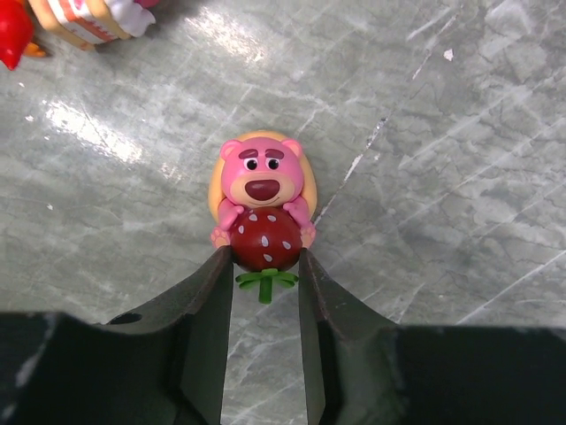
does the spot at pixel (549, 220) sit further than 30cm away from the lens
Answer:
Nope
Judge whether the spot at pixel (494, 57) lies more than 10cm away from the camera.
Answer:
Yep
Next, the distance between the spot at pixel (264, 254) and the spot at pixel (494, 57). (Unit: centimetres) Tell me briefly.
Answer:
Just about 15.4cm.
